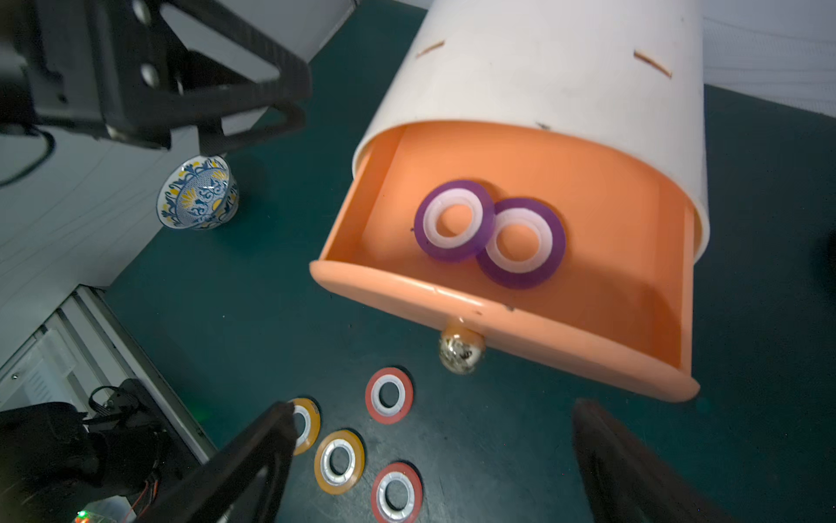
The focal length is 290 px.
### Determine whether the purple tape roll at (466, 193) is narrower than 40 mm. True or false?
False.

